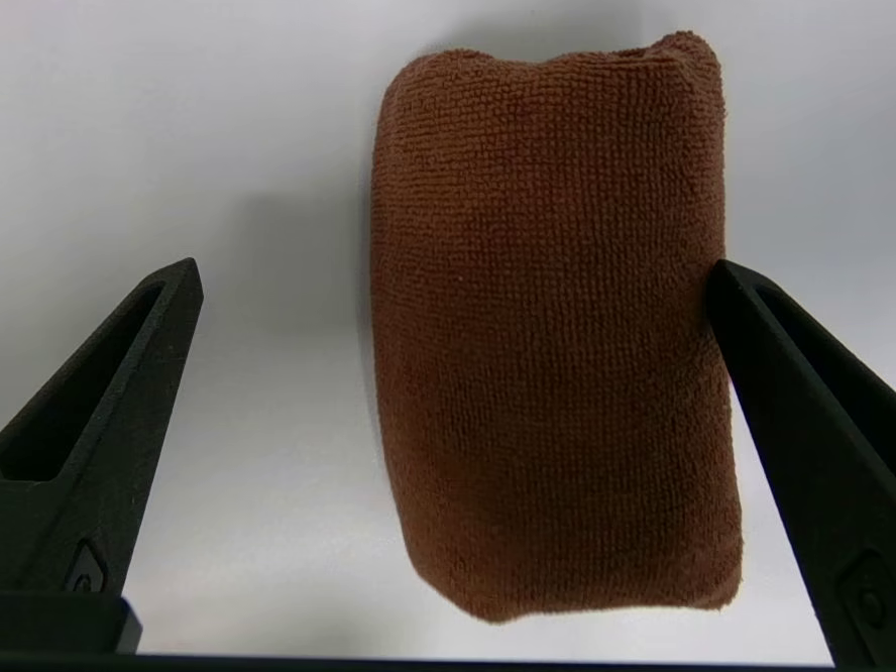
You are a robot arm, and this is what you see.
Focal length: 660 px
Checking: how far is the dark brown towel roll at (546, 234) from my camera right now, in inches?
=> roughly 4.8 inches
